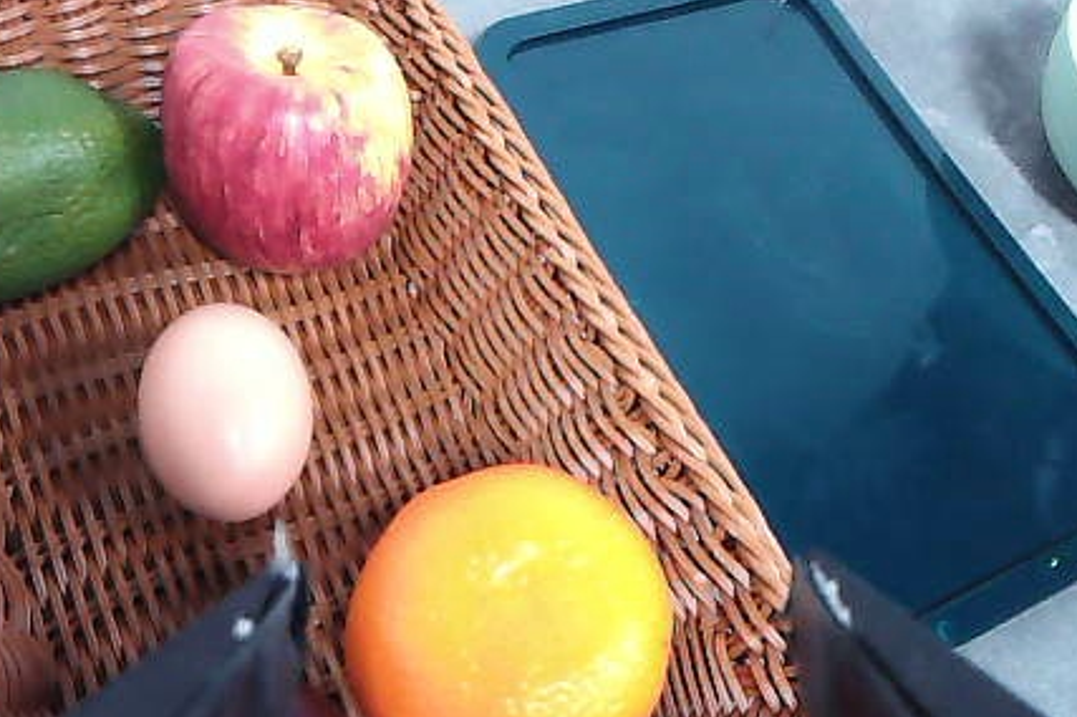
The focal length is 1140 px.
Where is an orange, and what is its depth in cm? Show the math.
Position in the image: (508, 634)
Opposite edges: (366, 559), (657, 705)
Size in pixels = sqrt((657 - 366)**2 + (705 - 559)**2) = 326 px
True size ~ 7.5 cm
Depth = focal length * true size / size in pixels = 1140 * 7.5 / 326 = 26.2 cm
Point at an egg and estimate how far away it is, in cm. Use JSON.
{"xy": [228, 412], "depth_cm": 28.7}
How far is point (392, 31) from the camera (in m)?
0.36
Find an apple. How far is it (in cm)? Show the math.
Position in the image: (288, 132)
Opposite edges: (287, 6), (287, 268)
Size in pixels = 268 - 6 = 262 px
True size ~ 7.5 cm
Depth = focal length * true size / size in pixels = 1140 * 7.5 / 262 = 32.6 cm
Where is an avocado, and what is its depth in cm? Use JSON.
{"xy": [1, 183], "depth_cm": 29.5}
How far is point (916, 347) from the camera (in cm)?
40.5
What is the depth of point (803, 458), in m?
0.37
